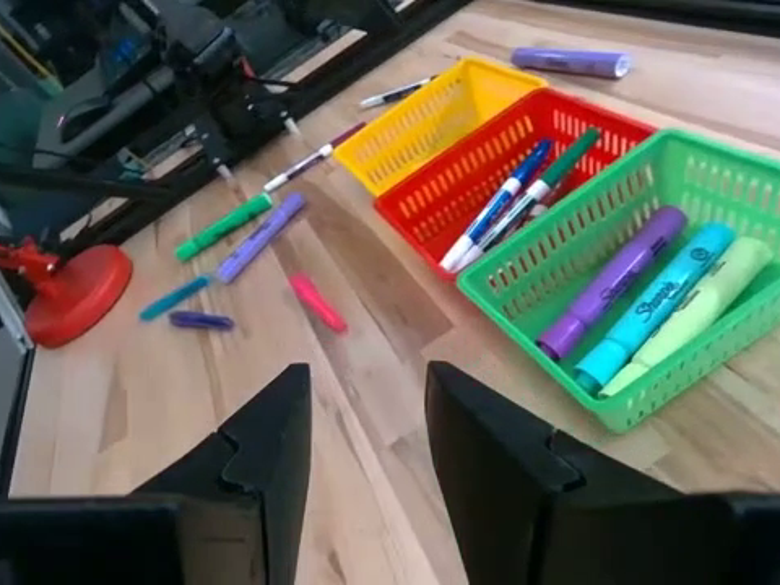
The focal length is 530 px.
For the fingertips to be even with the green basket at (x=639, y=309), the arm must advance 0.159 metres.
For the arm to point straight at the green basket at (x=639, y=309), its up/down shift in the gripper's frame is 0.050 metres down.
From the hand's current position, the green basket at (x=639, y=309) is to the right.
